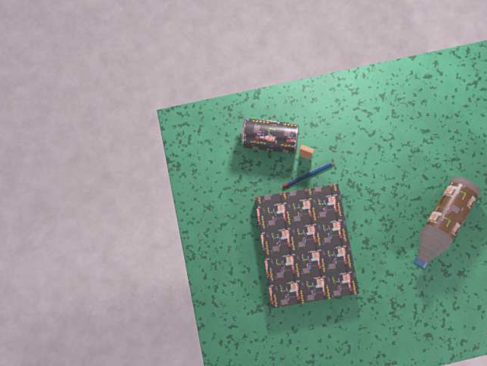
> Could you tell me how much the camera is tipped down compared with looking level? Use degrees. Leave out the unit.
79
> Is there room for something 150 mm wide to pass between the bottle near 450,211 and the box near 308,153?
Yes
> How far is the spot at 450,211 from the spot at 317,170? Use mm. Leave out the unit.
293
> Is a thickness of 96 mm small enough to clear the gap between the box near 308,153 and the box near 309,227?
No
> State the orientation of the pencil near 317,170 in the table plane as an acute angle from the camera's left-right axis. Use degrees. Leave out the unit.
24
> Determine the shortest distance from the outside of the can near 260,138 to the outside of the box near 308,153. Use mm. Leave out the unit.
7
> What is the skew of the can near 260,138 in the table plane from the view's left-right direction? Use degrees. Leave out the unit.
7
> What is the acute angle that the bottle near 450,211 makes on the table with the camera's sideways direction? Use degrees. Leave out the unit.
56
